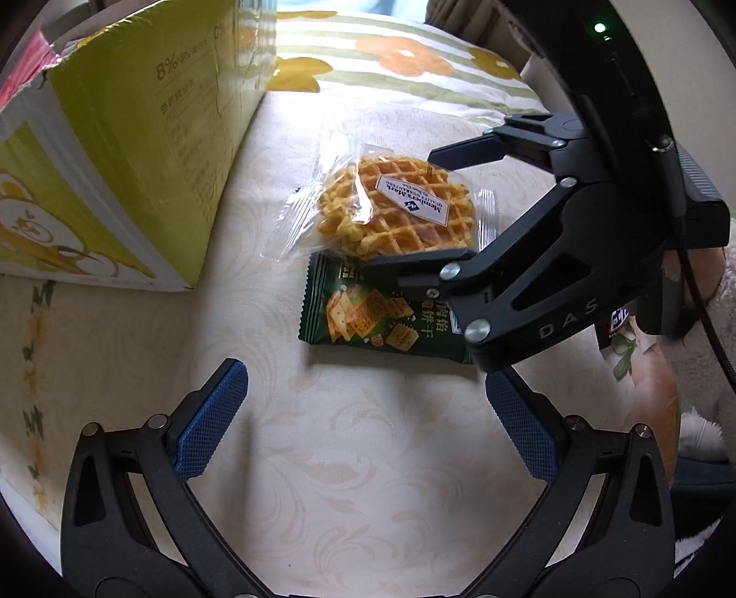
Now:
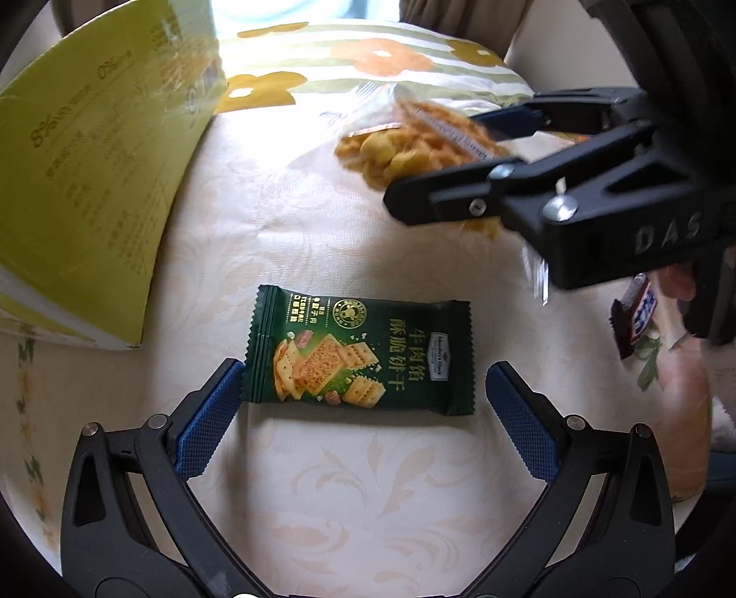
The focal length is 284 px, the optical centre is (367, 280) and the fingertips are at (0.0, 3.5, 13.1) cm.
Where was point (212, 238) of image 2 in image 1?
[269, 201]
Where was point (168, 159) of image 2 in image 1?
[237, 124]
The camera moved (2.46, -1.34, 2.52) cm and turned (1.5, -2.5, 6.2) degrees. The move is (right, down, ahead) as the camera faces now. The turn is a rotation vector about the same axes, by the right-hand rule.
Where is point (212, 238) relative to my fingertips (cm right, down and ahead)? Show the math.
Match in image 1: (269, 201)
Lens distortion: too large to triangulate
Depth ≈ 12.4 cm
Right of the camera ≈ -7.7 cm
Down from the camera ≈ -2.1 cm
From the fingertips = (right, down, depth) - fingertips = (-7.7, -2.1, 12.4) - (0.0, 3.5, 13.1) = (-7.7, -5.6, -0.7) cm
Between the fingers? no
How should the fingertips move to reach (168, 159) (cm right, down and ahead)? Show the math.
Match in image 1: (237, 124)
Lens distortion: too large to triangulate
Depth ≈ 11.7 cm
Right of the camera ≈ -11.0 cm
Down from the camera ≈ -6.7 cm
From the fingertips = (right, down, depth) - fingertips = (-11.0, -6.7, 11.7) - (0.0, 3.5, 13.1) = (-11.0, -10.2, -1.4) cm
Between the fingers? no
